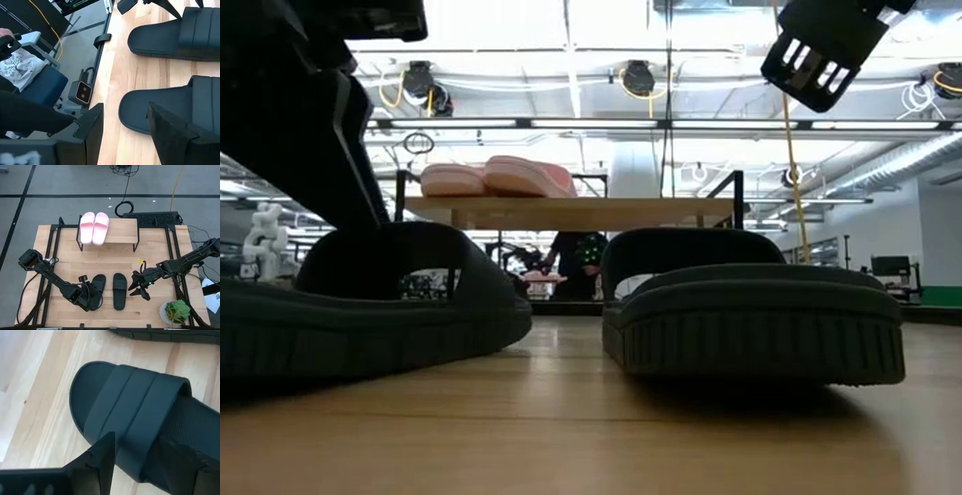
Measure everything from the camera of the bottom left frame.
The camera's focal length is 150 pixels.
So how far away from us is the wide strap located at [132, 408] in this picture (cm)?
Looks like 12.6 cm.
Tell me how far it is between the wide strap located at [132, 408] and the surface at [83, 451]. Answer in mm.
About 97 mm apart.
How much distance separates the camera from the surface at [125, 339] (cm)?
About 20.3 cm from the camera.
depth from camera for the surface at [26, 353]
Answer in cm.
26.2 cm.
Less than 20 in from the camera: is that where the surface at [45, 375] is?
yes
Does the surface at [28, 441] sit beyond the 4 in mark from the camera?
yes
